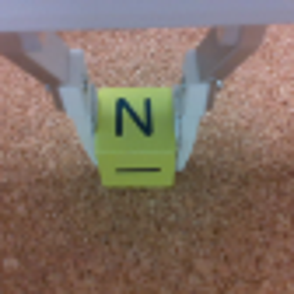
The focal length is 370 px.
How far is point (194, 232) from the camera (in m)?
0.17
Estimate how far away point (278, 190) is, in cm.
17.8
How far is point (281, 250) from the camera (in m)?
0.16
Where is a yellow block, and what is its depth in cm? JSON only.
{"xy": [134, 141], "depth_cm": 16.3}
